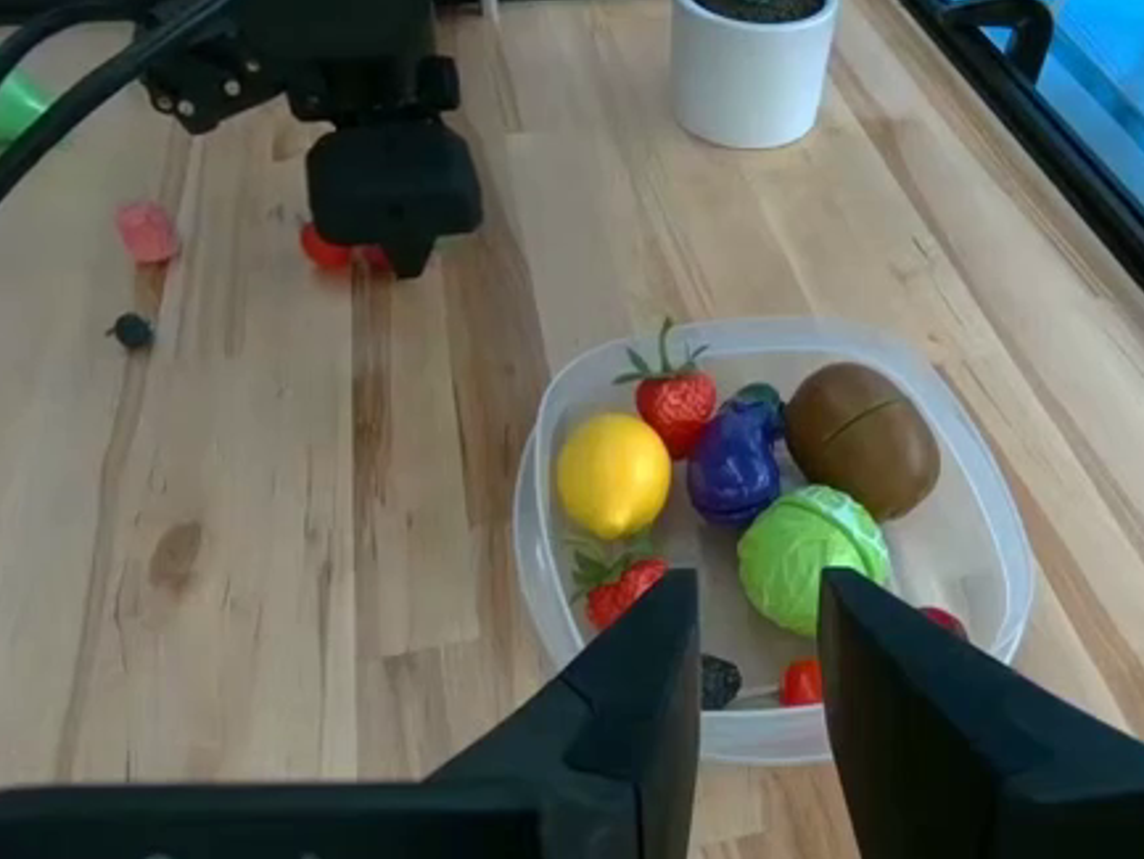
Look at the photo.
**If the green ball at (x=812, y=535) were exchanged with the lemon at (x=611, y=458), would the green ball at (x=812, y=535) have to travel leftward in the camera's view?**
yes

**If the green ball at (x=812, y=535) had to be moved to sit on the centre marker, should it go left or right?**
left

